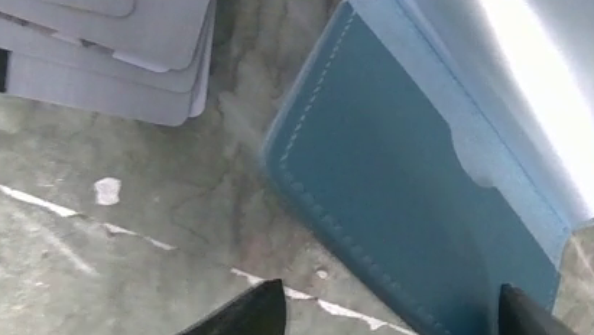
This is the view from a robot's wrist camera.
real distance the spot at pixel [240, 18] to the spot at pixel [172, 163]	4.0 cm
greater camera distance (the spot at pixel [334, 197], the spot at pixel [242, 127])	the spot at pixel [242, 127]
the spot at pixel [240, 18] observed depth	15.9 cm
the spot at pixel [207, 207] range from camera	17.0 cm
deeper object, the spot at pixel [172, 163] vs the spot at pixel [324, 123]	the spot at pixel [172, 163]
depth to the spot at pixel [324, 254]	18.1 cm
3D distance between the spot at pixel [207, 207] and the spot at pixel [242, 127]	2.3 cm
